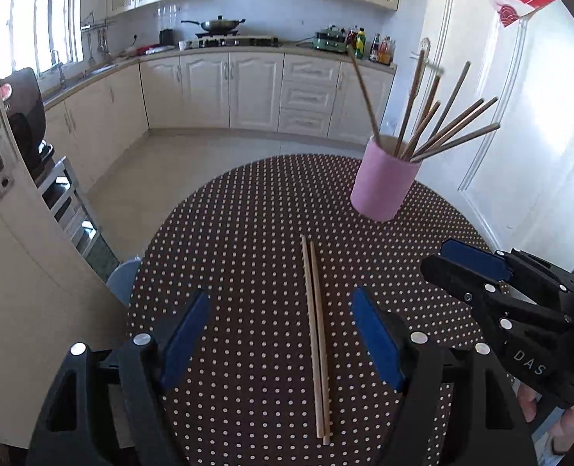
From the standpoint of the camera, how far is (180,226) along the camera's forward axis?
11.83 inches

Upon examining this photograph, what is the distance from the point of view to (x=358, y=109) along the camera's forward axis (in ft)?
5.26

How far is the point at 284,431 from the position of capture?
15.8 centimetres

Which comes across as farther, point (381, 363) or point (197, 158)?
point (197, 158)

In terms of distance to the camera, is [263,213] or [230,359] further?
[263,213]

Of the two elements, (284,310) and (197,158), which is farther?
(197,158)

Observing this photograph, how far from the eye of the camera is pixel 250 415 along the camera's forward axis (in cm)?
16.5

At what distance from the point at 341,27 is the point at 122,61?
189.4cm

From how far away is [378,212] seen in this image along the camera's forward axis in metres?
0.33

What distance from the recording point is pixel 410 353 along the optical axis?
68 millimetres

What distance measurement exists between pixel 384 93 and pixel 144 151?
6.279ft

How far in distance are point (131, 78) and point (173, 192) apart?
1094 mm

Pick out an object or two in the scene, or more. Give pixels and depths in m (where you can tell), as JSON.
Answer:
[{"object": "white cabinet", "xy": [90, 123], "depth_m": 1.034}, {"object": "pink cup", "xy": [384, 179], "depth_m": 0.294}, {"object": "white door", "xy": [512, 144]}, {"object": "tiled kitchen floor", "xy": [185, 159], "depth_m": 1.556}, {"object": "brown polka-dot table", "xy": [240, 241], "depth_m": 0.295}]

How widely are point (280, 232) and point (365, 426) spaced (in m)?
0.25

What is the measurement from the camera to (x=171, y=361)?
67 mm

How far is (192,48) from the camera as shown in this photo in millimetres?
1374

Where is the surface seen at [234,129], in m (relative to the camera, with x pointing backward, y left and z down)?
(-1.819, 0.428, -0.850)

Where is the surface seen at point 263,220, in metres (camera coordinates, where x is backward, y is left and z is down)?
(-0.321, 0.032, -0.016)
